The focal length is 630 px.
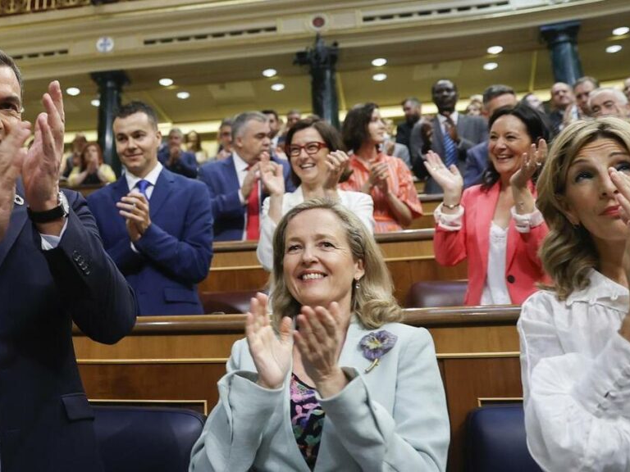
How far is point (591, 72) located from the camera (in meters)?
6.55

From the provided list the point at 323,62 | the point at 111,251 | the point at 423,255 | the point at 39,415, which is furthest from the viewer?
the point at 323,62

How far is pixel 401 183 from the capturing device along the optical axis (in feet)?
7.34

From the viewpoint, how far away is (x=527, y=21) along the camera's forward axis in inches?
209

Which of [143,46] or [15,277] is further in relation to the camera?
[143,46]

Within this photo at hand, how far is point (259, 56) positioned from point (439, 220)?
444cm

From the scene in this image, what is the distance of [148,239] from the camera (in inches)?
57.0

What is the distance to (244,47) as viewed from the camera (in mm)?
5639

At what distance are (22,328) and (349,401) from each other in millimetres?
410

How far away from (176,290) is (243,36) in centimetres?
447

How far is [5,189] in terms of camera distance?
677mm

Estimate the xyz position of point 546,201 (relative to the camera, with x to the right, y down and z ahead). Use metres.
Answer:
(0.35, -0.05, 0.96)

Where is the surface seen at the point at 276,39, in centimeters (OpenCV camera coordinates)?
(-34, -174, 556)

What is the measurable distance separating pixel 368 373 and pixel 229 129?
2852 mm

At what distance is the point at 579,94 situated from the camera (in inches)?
127

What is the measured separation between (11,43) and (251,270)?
15.9ft

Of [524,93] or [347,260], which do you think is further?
[524,93]

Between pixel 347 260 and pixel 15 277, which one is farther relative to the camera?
pixel 347 260

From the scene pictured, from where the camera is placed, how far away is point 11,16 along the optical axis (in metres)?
5.76

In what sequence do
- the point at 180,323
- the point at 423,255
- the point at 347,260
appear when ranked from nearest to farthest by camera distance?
1. the point at 347,260
2. the point at 180,323
3. the point at 423,255

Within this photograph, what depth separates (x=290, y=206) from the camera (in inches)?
75.3

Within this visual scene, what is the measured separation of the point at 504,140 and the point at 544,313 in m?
0.79

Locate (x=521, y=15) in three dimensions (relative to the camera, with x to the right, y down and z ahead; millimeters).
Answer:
(1705, -1831, 5290)
